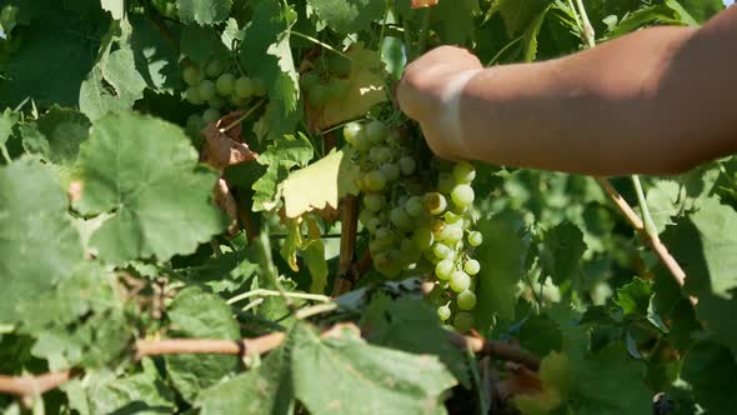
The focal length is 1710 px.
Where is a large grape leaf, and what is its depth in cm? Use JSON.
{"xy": [145, 189], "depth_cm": 120.0}
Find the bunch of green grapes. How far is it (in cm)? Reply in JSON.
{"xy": [419, 216], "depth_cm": 153.9}
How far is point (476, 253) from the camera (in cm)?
164.9
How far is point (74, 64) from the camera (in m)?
1.828
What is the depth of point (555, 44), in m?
1.841
